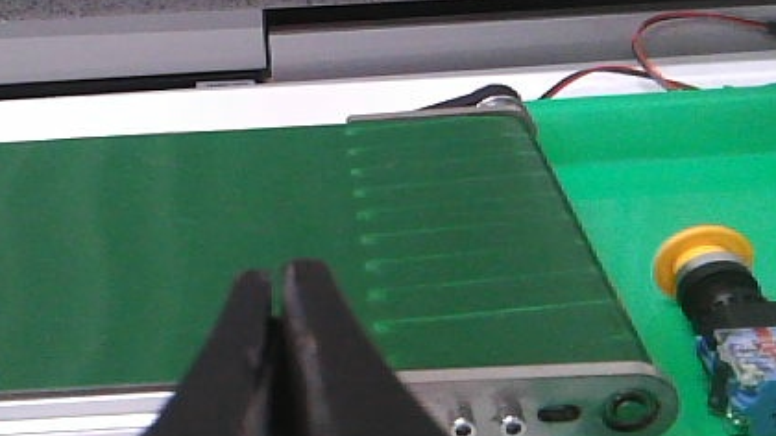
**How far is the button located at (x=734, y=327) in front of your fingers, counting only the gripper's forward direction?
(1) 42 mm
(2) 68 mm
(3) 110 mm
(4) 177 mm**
(4)

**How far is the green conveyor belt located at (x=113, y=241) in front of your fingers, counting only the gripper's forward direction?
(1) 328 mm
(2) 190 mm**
(2)

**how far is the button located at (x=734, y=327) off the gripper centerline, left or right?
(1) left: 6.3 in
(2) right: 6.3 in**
(2)

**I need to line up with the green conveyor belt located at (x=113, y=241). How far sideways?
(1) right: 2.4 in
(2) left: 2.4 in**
(2)

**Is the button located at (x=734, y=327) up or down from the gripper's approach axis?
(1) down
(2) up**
(1)

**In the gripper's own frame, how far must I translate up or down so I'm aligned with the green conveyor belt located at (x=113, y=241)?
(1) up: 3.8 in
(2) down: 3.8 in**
(2)

